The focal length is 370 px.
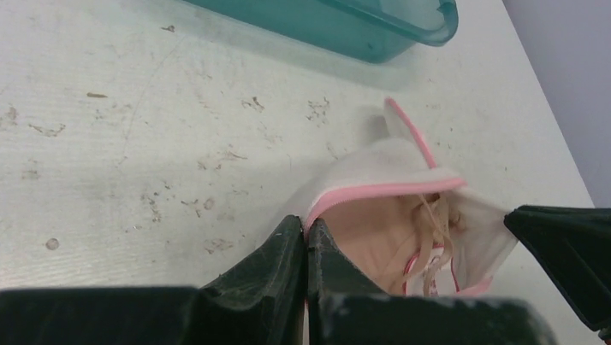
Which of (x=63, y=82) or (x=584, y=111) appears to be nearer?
(x=63, y=82)

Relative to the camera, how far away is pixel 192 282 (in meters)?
0.256

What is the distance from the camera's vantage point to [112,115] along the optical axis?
0.274 m

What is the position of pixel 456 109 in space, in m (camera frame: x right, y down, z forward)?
(0.206, -0.086, 0.498)

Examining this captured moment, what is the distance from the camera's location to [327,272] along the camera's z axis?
8.7 centimetres

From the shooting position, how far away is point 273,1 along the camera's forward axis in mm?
332

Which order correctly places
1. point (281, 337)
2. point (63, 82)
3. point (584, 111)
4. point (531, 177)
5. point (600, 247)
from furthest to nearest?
point (584, 111) → point (531, 177) → point (63, 82) → point (600, 247) → point (281, 337)

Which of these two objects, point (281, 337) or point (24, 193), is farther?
point (24, 193)

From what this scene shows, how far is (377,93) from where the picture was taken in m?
0.429

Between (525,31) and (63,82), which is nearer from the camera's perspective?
(63,82)

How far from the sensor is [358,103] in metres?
0.407

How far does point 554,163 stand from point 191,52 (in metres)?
0.570

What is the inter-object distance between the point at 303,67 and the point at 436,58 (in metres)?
0.237

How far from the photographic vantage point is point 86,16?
29.3cm

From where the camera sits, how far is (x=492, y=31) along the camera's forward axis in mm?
648

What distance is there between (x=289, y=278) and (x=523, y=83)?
2.262ft

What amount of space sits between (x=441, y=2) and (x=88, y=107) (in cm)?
38.1

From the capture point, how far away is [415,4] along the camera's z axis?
0.455 meters

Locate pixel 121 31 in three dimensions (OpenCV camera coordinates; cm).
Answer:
(-14.7, -11.3, 30.3)

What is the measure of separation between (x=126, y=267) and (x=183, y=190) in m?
0.066

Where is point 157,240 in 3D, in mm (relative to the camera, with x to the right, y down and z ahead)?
(-101, 47, 256)

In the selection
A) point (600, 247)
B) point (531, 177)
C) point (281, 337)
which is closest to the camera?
point (281, 337)

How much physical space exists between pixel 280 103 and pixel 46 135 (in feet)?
0.607
